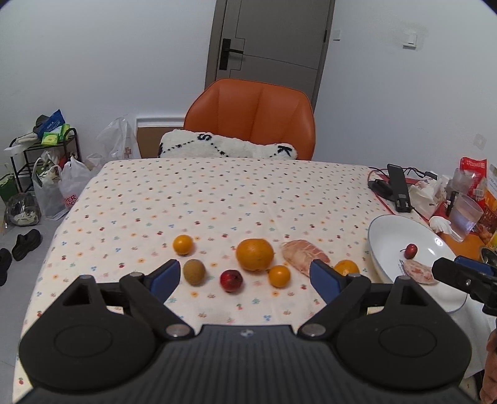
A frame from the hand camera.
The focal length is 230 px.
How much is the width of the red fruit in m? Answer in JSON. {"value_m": 0.025}
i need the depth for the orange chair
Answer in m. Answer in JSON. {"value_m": 0.821}
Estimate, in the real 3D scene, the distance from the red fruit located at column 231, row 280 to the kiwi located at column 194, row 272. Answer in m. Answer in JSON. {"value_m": 0.040}
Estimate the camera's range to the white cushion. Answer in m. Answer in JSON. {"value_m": 0.755}
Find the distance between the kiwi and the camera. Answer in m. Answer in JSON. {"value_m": 0.234}
